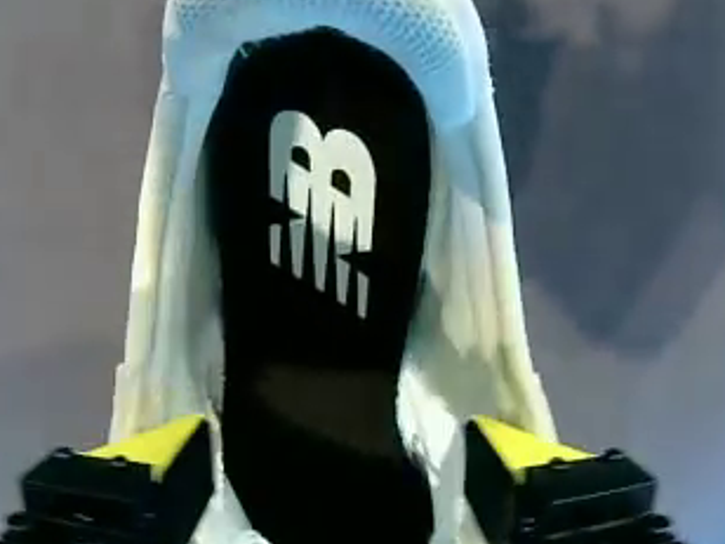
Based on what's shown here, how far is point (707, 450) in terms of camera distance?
239 mm

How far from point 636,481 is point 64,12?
0.727 ft

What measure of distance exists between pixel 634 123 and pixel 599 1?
5.1 cm

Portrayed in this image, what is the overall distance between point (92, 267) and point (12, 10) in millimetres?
112

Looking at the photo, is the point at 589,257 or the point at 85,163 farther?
the point at 589,257

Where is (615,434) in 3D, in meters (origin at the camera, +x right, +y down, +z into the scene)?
(0.131, 0.085, 0.223)

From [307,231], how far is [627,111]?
138 millimetres

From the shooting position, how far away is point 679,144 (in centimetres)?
17.8

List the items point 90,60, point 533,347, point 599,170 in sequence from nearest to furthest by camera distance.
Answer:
1. point 90,60
2. point 599,170
3. point 533,347

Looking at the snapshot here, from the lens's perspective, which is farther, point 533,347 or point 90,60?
point 533,347

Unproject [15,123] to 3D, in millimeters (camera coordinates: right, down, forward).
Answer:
(-137, -57, 154)

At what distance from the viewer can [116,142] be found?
0.161 m

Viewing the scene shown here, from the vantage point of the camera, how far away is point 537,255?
7.40 inches

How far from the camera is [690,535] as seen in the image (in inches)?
10.58

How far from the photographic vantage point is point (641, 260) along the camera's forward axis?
0.193 metres

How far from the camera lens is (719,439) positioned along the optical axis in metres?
0.237

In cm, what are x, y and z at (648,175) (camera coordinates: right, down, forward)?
(12.1, -3.9, 18.1)

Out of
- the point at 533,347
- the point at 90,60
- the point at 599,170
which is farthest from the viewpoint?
the point at 533,347

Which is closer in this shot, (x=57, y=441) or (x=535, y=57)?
(x=535, y=57)

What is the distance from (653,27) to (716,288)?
13.0 cm

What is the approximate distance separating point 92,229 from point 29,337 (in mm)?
65

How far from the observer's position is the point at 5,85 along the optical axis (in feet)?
0.489

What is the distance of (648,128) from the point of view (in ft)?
0.574
